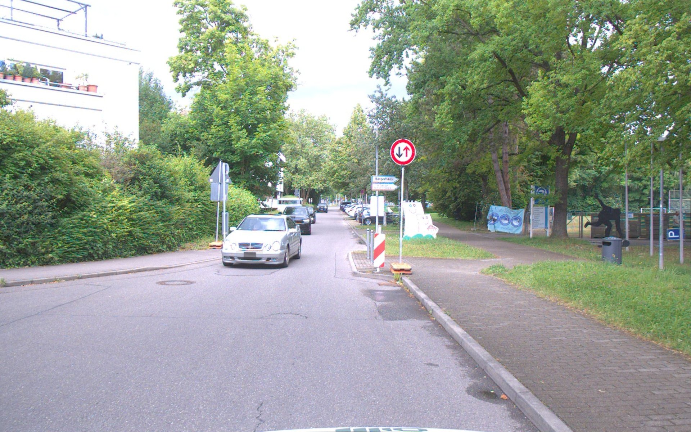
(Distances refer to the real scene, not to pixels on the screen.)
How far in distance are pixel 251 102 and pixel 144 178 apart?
19.1 meters

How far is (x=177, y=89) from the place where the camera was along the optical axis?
3968 cm

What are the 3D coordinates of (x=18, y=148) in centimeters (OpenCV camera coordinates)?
(-754, -138, 1316)

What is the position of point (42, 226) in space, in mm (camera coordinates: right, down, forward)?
(-7140, 305, 13442)

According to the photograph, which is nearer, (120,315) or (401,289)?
(120,315)

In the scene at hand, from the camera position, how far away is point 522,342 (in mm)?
6392

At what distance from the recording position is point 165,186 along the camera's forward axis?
18370mm

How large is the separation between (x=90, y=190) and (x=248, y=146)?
1990cm

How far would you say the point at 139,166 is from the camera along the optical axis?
17.4 meters

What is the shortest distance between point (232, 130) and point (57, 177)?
20.5 metres

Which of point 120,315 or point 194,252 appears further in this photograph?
point 194,252

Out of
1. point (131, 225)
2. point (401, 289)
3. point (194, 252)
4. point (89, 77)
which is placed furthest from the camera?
point (89, 77)

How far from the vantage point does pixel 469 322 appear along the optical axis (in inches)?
292

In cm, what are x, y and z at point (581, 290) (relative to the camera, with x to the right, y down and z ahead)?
(356, 115, 899)

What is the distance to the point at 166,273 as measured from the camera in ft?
44.3

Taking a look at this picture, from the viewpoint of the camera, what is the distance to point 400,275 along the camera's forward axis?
12.7 m

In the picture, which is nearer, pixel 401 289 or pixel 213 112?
pixel 401 289

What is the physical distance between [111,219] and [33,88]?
8664mm

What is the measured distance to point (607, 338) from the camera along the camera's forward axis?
6.39 metres

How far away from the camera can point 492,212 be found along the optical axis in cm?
4213

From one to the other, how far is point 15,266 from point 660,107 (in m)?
17.3

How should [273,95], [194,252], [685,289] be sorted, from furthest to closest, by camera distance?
[273,95] → [194,252] → [685,289]

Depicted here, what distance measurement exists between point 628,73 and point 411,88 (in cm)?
1379
